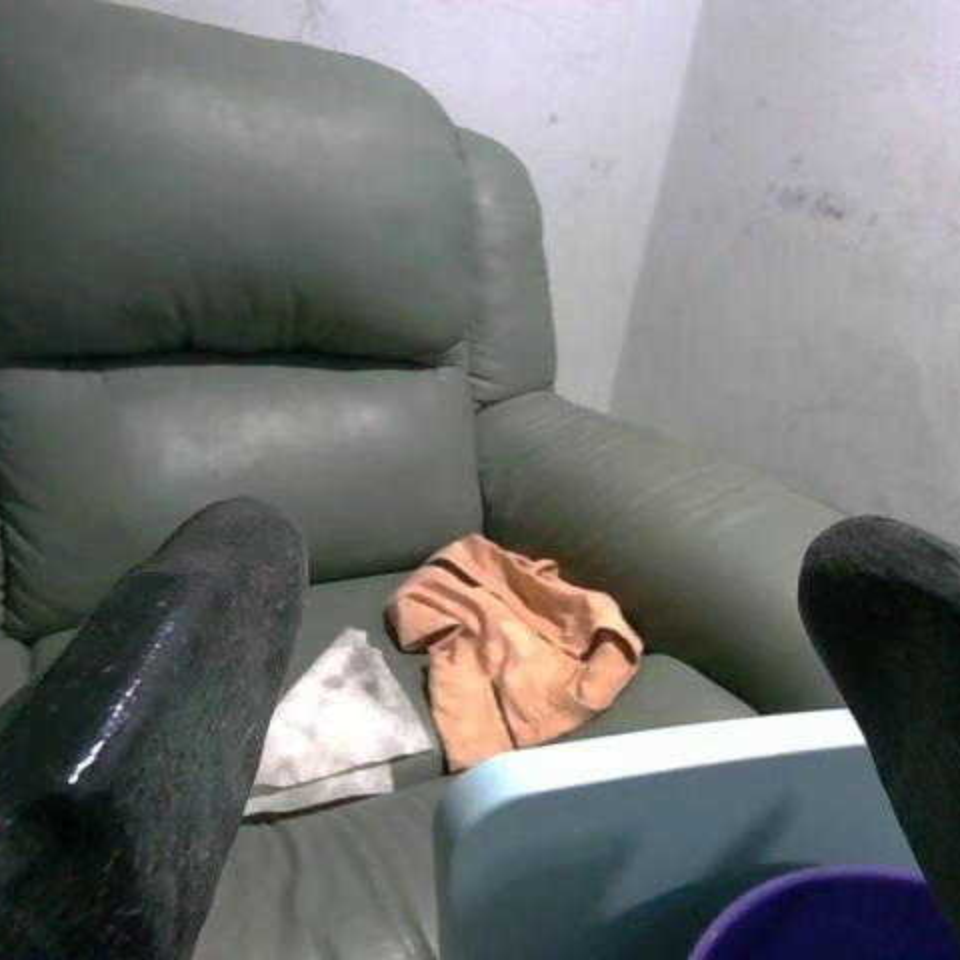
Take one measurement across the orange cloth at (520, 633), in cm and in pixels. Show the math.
Actual size ~ 19.2 cm
Edge pixels: (430, 671), (609, 596)
Size in the image = sqrt((609 - 430)**2 + (671 - 596)**2) = 194 px
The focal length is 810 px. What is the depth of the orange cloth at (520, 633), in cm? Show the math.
Depth = focal length * actual size / size in the image = 810 * 19.2 / 194 = 80.2 cm
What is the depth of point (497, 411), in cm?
102.2
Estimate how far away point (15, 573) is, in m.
0.753
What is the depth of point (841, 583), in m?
0.095
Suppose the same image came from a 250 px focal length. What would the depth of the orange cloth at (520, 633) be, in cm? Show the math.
Depth = focal length * actual size / size in the image = 250 * 19.2 / 194 = 24.7 cm
